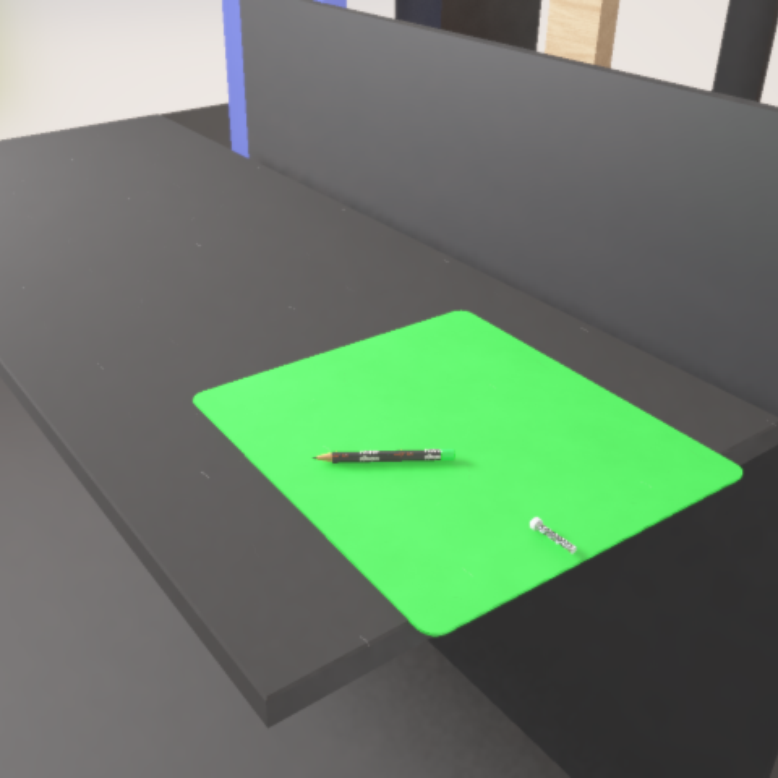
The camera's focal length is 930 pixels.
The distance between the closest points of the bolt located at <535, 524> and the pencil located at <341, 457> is 0.096 metres.
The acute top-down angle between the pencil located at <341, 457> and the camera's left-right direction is 4°.
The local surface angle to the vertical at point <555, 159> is 0°.
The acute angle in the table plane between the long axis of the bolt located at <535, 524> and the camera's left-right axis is 51°.
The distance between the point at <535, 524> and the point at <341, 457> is 0.165 metres.
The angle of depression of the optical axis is 31°.
